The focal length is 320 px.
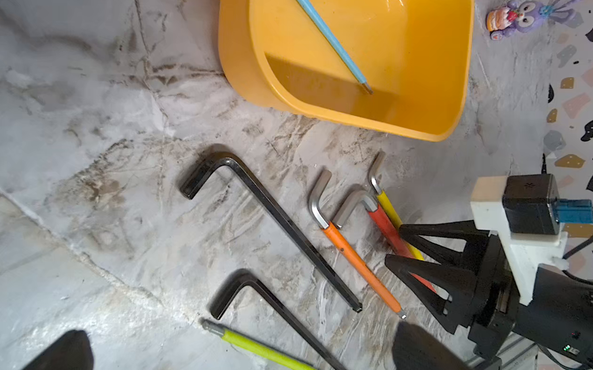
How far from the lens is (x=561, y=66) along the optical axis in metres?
0.714

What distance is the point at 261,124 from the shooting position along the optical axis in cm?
25.1

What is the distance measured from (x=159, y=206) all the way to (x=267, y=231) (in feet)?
0.313

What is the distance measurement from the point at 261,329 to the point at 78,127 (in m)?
0.203

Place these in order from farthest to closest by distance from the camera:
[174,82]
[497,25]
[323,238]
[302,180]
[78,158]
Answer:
1. [497,25]
2. [323,238]
3. [302,180]
4. [174,82]
5. [78,158]

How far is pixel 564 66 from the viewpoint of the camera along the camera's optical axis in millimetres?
711

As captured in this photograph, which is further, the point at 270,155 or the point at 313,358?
the point at 313,358

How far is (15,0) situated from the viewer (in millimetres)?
139

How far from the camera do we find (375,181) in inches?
13.75

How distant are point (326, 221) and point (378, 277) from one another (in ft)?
0.371

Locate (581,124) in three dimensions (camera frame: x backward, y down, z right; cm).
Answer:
(-70.1, -11.2, 53.1)

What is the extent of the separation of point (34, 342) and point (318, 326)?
0.232 metres

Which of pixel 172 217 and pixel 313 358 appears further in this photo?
pixel 313 358

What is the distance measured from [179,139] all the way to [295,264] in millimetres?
149

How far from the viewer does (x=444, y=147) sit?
1.449ft

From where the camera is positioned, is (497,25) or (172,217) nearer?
(172,217)

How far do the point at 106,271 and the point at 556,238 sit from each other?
0.987ft

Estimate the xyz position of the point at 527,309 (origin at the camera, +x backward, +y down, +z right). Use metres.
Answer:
(-0.290, 0.090, 0.177)

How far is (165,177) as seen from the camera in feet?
0.668

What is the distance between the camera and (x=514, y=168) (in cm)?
59.6

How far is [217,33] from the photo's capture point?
0.716 feet

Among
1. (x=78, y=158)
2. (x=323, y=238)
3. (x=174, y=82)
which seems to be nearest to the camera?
(x=78, y=158)

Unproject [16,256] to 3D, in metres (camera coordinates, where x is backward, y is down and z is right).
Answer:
(-0.152, 0.037, -0.153)
